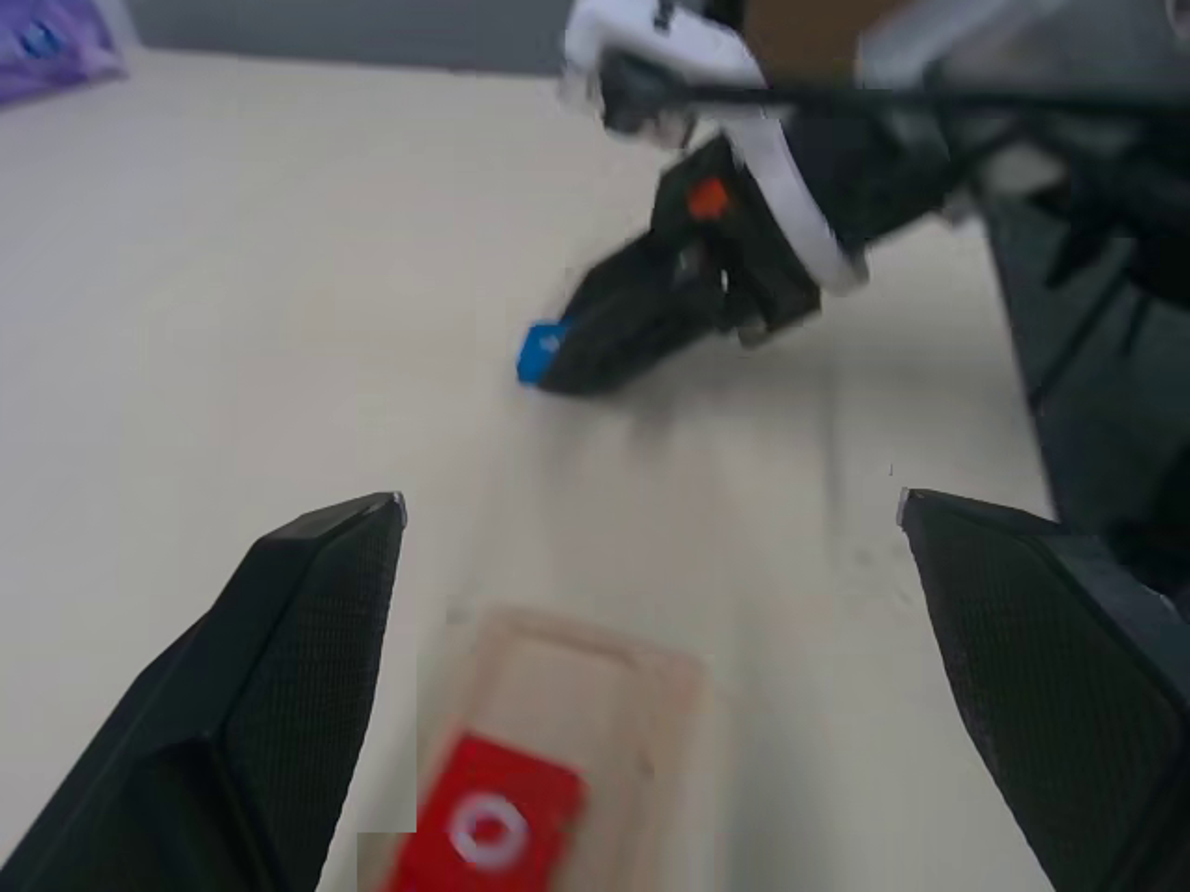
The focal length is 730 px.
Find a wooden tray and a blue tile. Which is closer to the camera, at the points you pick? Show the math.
Wooden tray: pixel (595, 716), depth ~ 18.0 cm
Blue tile: pixel (543, 354), depth ~ 27.4 cm
Comparison: 18.0 < 27.4
Closer to the camera: wooden tray
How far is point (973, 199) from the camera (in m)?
0.206
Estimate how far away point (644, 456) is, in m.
0.255
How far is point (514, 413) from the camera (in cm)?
27.6
